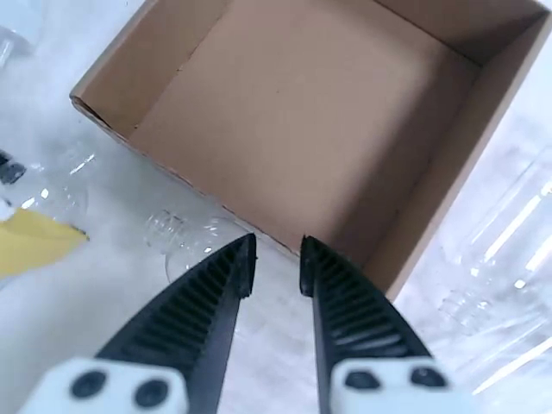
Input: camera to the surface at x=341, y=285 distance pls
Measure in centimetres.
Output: 11.1
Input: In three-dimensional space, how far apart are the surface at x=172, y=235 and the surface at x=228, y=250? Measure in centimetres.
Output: 9.1
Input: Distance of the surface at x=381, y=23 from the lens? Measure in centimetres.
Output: 24.4
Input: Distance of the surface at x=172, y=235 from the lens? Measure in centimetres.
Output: 21.0
